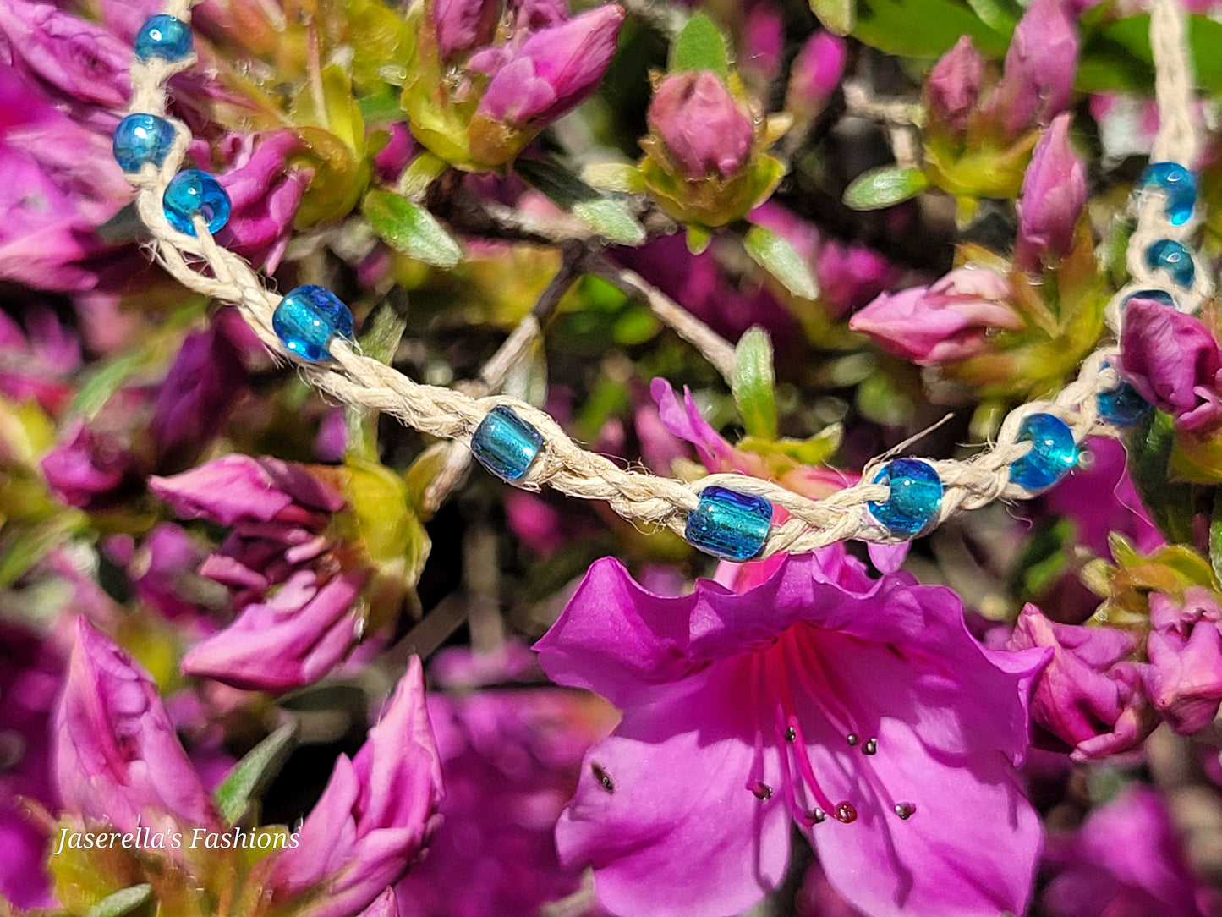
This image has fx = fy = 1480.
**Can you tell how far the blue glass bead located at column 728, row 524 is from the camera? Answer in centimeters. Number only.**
10.9

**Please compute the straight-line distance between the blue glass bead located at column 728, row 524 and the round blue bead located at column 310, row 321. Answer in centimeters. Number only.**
3.5

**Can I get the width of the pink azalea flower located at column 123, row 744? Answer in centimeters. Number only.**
1.0

